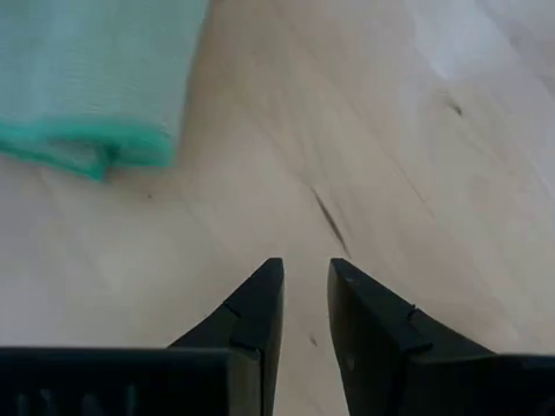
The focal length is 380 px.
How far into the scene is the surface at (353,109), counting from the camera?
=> 191 mm.
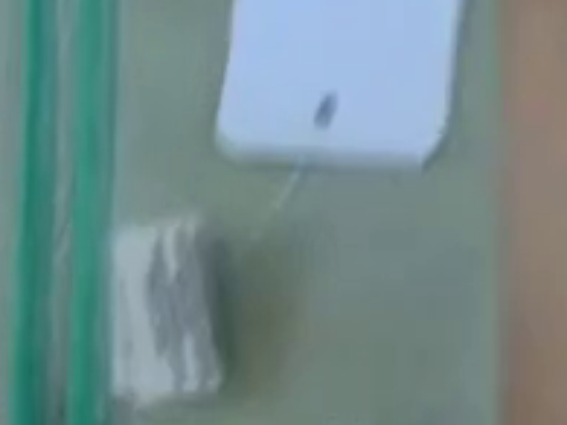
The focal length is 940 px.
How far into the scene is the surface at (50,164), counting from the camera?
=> 165 mm.
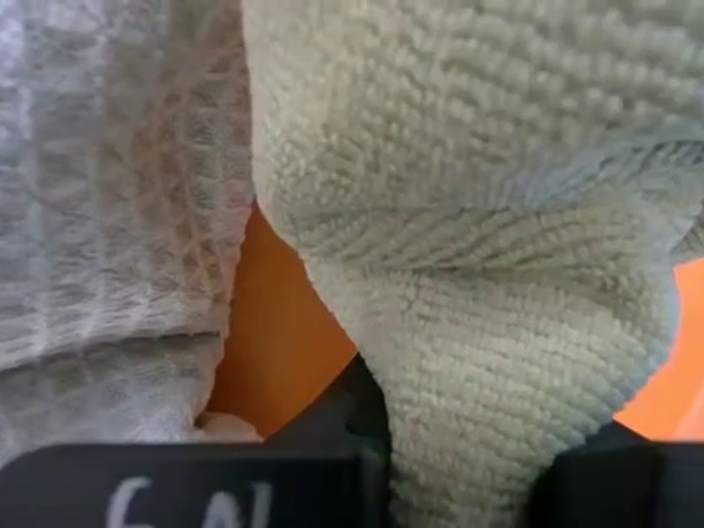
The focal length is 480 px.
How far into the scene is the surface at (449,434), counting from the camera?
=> 60 mm.
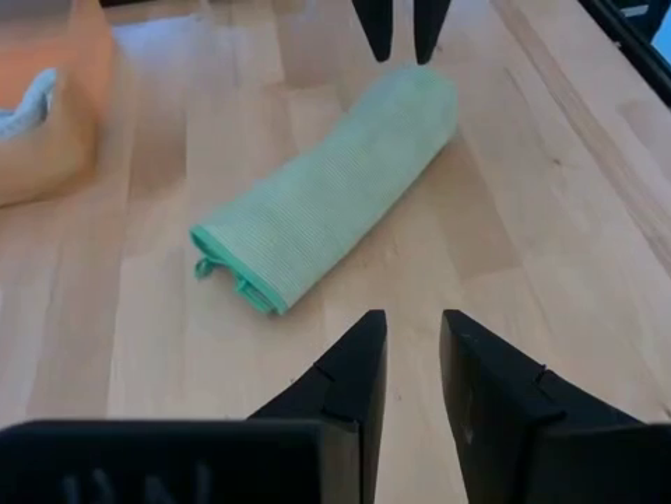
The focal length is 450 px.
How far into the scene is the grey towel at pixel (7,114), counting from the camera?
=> 371 mm.
